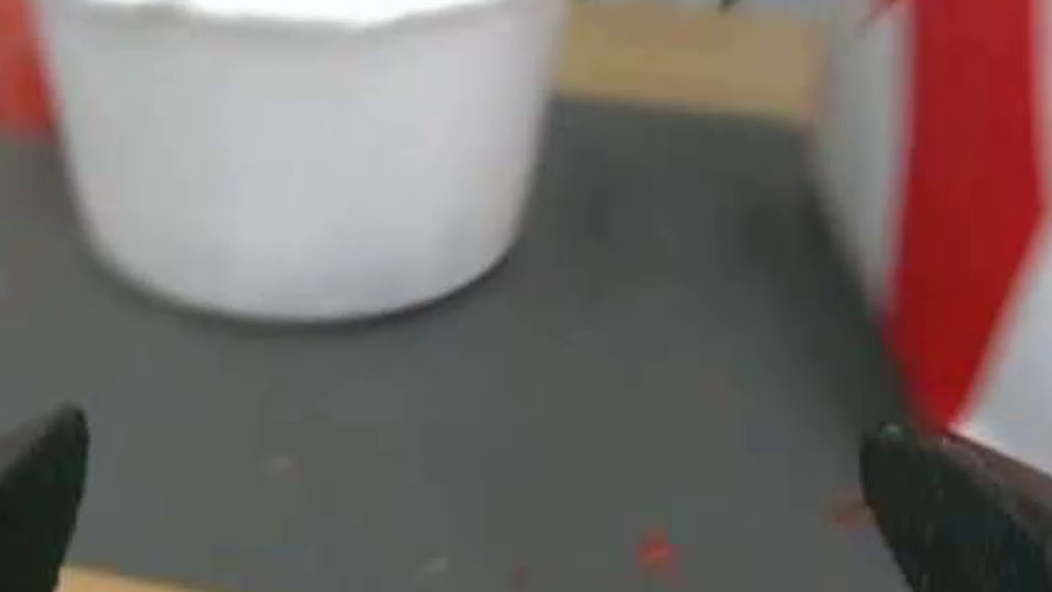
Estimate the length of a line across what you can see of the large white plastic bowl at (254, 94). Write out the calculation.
Physical size ≈ 18.0 cm
Edge pixels: (56, 94), (547, 94)
Size in the image = 547 − 56 = 491 px
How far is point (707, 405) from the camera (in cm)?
32.1
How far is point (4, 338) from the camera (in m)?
0.328
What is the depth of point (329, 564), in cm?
25.4
